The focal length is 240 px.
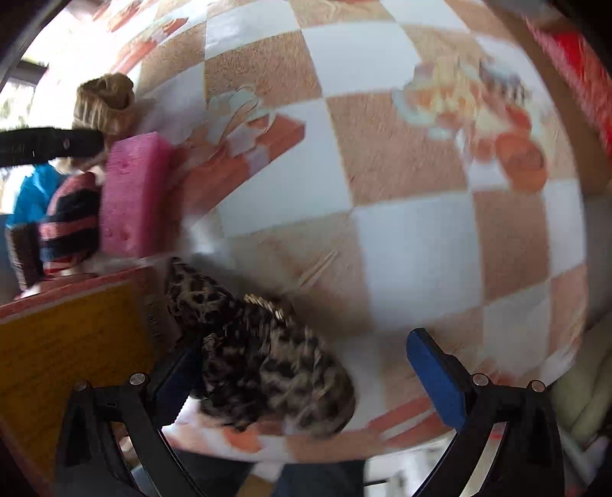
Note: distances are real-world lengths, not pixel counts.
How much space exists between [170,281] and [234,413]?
7.3 centimetres

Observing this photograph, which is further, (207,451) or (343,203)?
(207,451)

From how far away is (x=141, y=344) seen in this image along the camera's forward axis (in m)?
0.101

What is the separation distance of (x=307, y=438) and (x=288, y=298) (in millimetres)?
97

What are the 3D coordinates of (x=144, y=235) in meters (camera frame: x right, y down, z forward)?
(-0.088, -0.014, 0.103)

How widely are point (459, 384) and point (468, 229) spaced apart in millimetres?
77

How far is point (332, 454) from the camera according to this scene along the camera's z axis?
0.122 m

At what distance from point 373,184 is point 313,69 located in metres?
0.075

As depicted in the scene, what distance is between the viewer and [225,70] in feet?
0.337

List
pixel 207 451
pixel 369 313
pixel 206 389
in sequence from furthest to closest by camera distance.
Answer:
pixel 207 451
pixel 369 313
pixel 206 389

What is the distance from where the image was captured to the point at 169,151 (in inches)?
4.26

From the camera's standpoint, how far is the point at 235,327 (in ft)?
0.318

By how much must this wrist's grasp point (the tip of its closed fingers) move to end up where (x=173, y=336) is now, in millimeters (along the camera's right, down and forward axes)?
(-89, 12, 1)

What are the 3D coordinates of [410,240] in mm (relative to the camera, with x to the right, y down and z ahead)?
(49, -10, 106)

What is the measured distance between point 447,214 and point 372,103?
0.068 metres

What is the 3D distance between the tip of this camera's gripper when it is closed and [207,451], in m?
0.151

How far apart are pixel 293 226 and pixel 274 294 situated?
0.116ft

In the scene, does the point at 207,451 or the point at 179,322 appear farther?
the point at 207,451

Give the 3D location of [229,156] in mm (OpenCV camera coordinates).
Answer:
(-42, -55, 110)

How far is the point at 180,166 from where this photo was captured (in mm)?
114

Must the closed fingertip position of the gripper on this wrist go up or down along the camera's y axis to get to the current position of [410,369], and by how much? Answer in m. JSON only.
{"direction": "down", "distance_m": 0.023}

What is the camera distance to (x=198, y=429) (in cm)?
13.3

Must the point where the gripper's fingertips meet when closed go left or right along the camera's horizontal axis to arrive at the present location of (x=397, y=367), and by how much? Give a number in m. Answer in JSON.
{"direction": "right", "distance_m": 0.048}

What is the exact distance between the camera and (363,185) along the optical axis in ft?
0.346

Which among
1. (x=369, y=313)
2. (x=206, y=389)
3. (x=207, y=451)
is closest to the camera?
(x=206, y=389)

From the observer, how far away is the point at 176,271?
4.28 inches

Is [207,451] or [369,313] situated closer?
[369,313]
